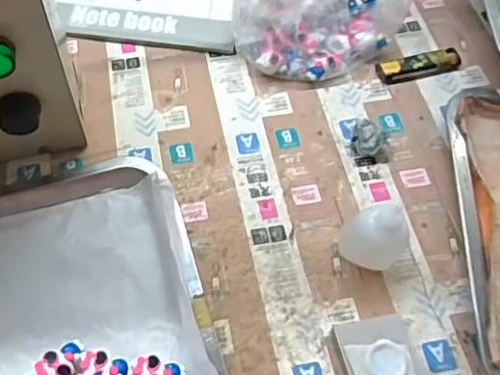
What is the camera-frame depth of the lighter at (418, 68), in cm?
52.1
